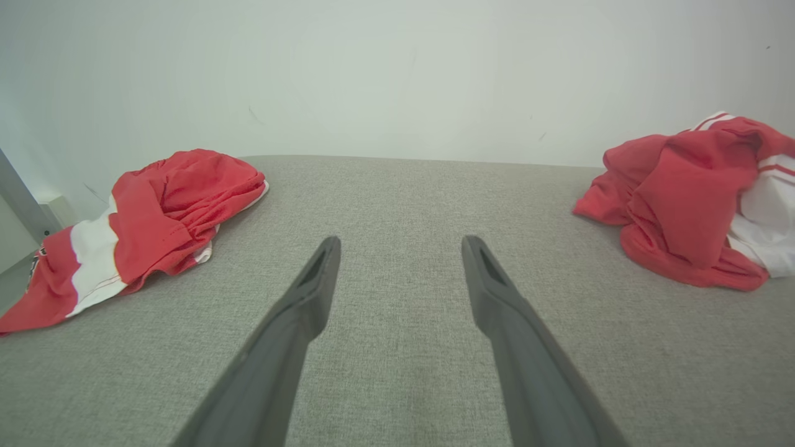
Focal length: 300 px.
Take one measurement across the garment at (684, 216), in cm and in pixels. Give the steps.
True size ≈ 12.6 cm
Opposite edges: (684, 131), (684, 282)
Apparent size = 282 − 131 = 151 px
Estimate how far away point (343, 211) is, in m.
0.318
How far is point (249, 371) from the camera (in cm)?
6.1
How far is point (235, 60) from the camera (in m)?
0.557
